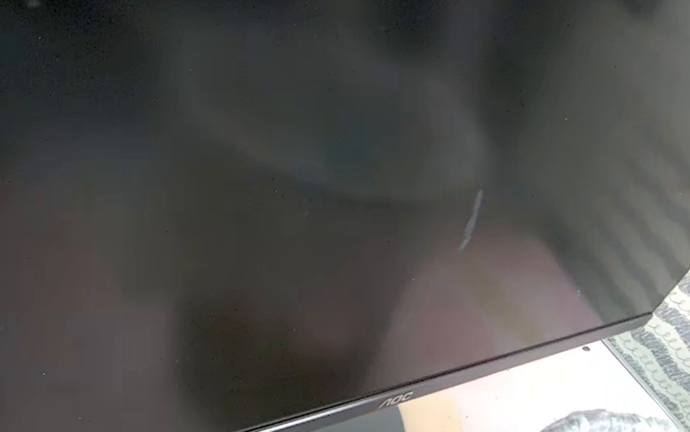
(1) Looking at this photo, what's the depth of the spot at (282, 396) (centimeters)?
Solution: Its depth is about 27.5 centimetres.
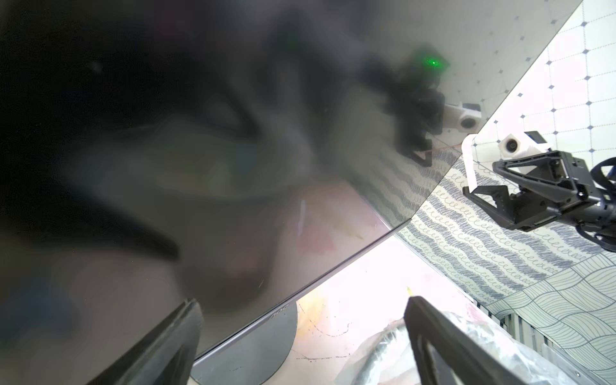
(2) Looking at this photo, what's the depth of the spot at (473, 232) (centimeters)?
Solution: Its depth is about 55.7 centimetres.
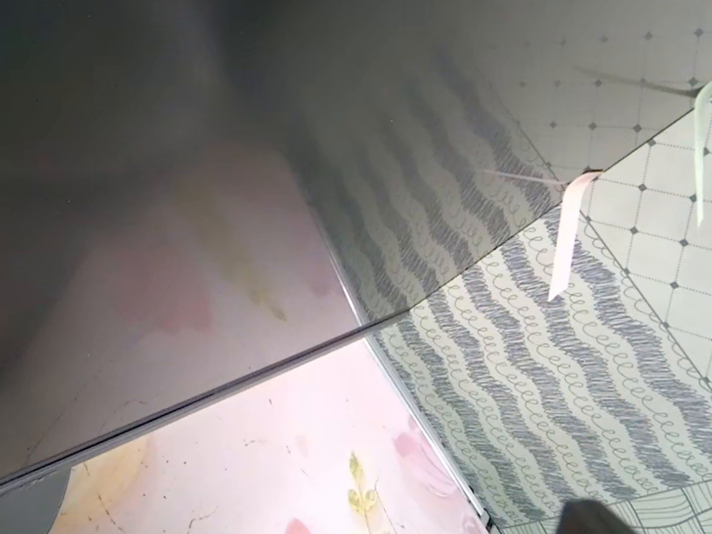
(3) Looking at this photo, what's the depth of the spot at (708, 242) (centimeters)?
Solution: Its depth is about 57.1 centimetres.
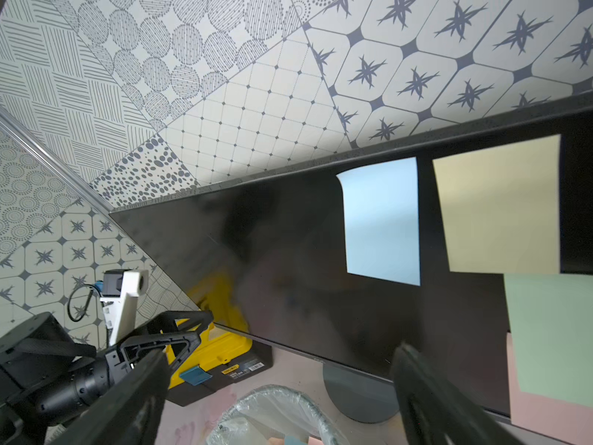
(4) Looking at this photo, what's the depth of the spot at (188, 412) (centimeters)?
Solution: Its depth is about 73.2 centimetres.
